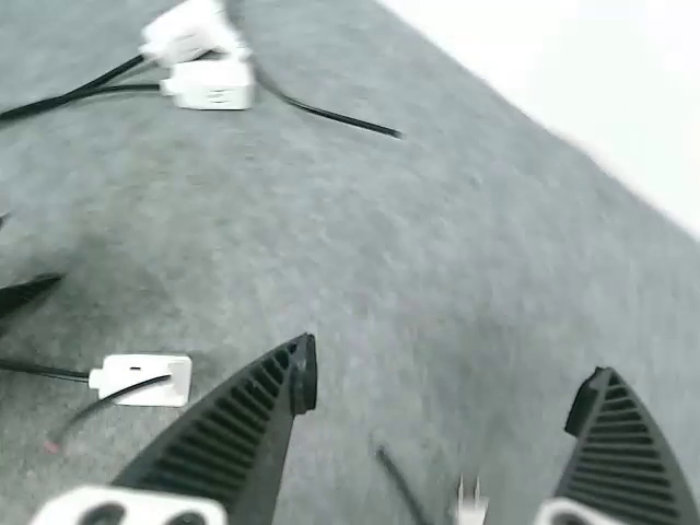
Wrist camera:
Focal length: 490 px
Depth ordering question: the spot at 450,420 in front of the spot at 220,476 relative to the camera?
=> Nope
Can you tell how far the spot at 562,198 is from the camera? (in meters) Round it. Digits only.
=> 0.44
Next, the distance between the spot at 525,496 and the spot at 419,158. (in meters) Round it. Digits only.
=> 0.27
